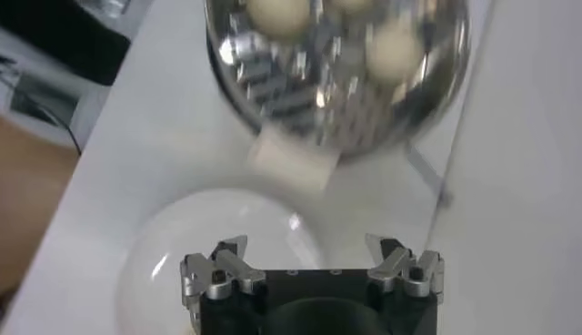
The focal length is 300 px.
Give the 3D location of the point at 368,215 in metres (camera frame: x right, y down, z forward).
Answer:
(0.119, 0.074, 0.477)

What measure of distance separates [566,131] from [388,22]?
45.1cm

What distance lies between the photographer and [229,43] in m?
0.350

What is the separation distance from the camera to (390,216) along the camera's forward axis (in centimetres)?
48.4

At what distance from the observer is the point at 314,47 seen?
1.236ft

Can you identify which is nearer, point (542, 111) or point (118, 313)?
point (118, 313)

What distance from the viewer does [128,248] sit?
415mm

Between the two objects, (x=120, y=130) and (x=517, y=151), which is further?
(x=517, y=151)

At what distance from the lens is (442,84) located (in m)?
0.352

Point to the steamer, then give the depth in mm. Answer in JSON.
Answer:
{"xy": [274, 101], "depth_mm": 363}

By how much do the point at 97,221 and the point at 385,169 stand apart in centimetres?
43.7

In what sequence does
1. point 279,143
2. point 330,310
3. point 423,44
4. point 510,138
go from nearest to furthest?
point 330,310 → point 423,44 → point 279,143 → point 510,138

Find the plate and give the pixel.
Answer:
[174, 265]

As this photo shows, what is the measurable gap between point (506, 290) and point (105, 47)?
1123 mm

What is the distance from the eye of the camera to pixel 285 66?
36.9cm

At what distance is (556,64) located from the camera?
56.2cm

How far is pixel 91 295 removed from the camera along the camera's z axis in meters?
0.398

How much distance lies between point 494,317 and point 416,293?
0.498 metres

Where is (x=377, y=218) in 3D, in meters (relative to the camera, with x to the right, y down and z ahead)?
(0.134, 0.079, 0.479)
